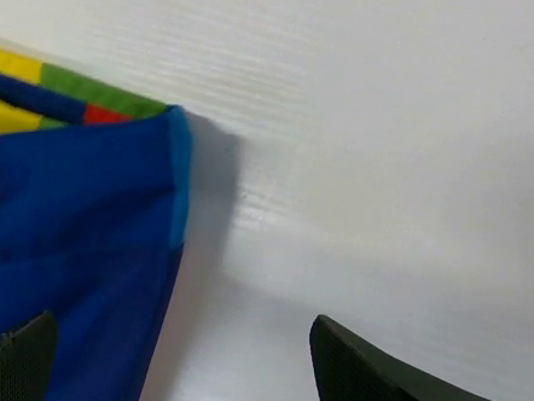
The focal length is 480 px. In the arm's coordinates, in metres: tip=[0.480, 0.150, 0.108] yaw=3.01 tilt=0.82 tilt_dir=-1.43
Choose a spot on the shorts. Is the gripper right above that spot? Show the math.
Shorts: pixel (22, 219)
Going straight down, the gripper lands at: (238, 286)
Offset right in the picture ≈ -0.089 m
Offset up in the picture ≈ 0.033 m
Picture right, in the arm's axes = (cos(yaw), sin(yaw)) = (cos(3.01), sin(3.01)) = (-0.991, 0.131)
Picture up, in the arm's axes = (-sin(yaw), cos(yaw)) = (-0.131, -0.991)
Move = offset right × picture right + offset up × picture up = -0.089 × (-0.991, 0.131) + 0.033 × (-0.131, -0.991) = (0.084, -0.044) m
New position = tip + move = (0.480, 0.150) + (0.084, -0.044) = (0.564, 0.106) m
Distance to move = √(0.084² + (-0.044)²) = 0.095 m
Lined up (within 0.02 m)? 0.095 ≥ 0.02, so no
